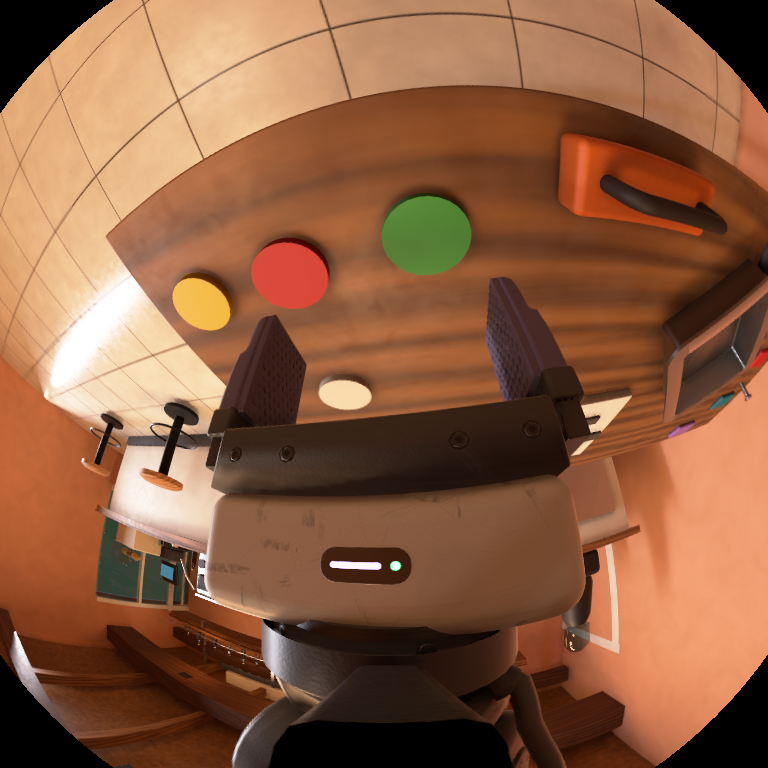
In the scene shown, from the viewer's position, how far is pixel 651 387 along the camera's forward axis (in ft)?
1.00

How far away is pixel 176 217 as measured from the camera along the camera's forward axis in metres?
0.13

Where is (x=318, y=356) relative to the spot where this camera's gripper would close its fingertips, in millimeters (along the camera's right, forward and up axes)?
(-62, 130, -2)

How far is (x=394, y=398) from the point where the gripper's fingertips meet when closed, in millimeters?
193

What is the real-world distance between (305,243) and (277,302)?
53 millimetres

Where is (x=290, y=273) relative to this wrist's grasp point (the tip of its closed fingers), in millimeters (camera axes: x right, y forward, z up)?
(-65, 47, 48)

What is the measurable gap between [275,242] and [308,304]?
0.05 m

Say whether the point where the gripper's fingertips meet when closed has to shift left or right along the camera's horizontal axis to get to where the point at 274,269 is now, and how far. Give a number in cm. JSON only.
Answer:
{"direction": "left", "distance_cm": 7.5}

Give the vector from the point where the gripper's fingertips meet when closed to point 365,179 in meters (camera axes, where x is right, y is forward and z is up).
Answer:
(-0.011, 0.004, 0.090)

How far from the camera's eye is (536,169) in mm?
118

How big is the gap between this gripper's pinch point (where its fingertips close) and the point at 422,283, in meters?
0.08

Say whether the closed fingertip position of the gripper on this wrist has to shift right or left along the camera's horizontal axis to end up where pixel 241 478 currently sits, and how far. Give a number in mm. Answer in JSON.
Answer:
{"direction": "left", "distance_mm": 39}

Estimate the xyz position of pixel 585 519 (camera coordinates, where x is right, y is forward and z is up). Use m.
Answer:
(1.206, 1.257, -0.811)

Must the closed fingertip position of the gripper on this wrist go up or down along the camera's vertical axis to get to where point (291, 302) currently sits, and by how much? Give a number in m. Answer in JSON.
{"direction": "up", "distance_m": 0.033}

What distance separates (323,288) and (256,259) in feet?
0.17

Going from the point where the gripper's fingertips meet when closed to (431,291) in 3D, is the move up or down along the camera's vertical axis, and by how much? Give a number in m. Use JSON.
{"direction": "up", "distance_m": 0.041}

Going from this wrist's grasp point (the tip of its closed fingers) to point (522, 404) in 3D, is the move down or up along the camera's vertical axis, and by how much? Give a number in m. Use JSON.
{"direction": "down", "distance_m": 0.032}

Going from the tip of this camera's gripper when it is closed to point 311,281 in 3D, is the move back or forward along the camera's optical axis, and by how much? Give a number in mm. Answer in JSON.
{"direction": "forward", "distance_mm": 54}

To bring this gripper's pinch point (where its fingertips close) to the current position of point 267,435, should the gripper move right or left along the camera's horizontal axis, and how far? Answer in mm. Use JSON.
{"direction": "left", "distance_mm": 33}

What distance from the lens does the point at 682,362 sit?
7.11 inches
